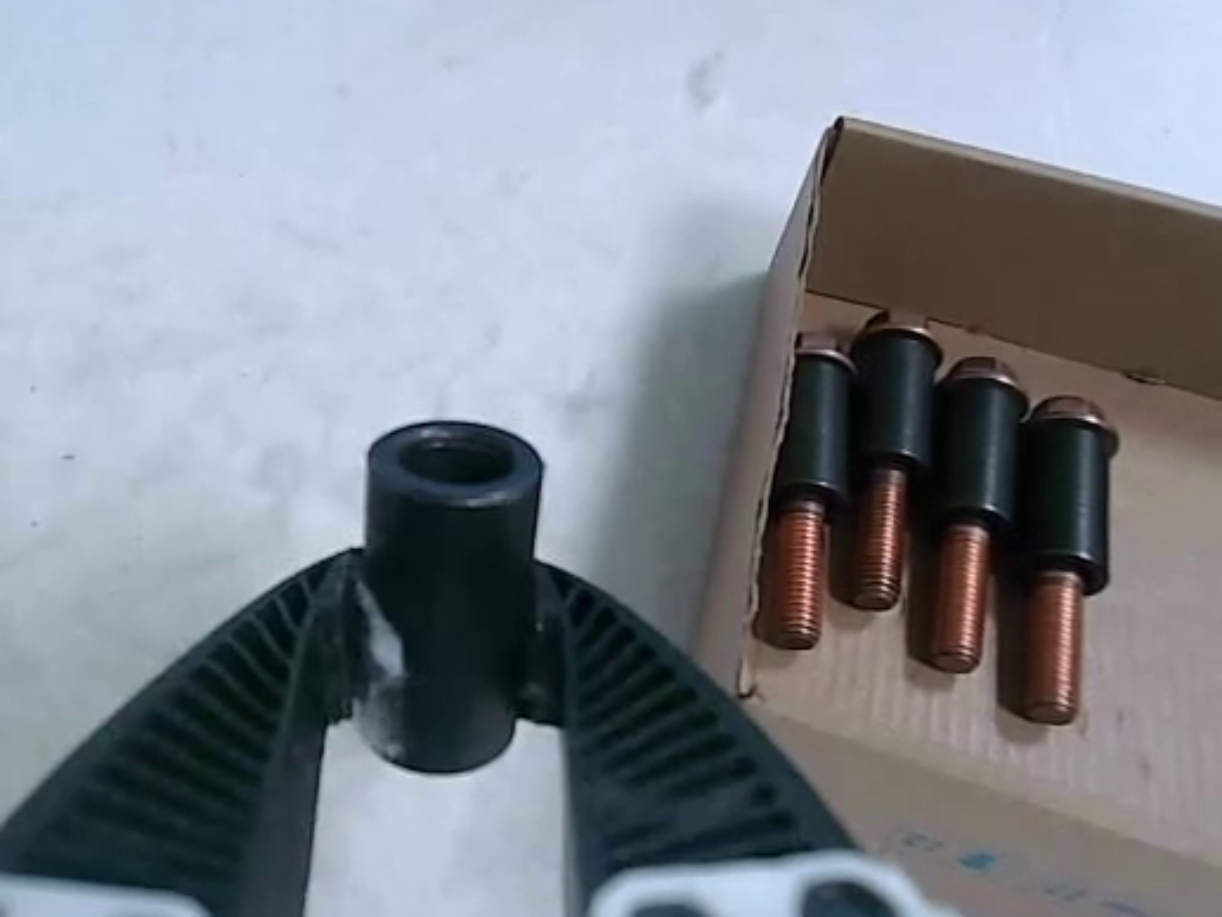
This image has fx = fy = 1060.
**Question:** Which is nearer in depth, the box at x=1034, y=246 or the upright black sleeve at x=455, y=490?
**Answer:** The upright black sleeve is closer to the camera.

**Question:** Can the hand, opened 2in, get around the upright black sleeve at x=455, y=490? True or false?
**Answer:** true

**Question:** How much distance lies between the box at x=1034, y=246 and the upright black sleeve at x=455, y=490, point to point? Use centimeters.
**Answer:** ~18.7cm

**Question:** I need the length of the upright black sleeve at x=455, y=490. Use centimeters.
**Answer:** It's 4.2cm long.

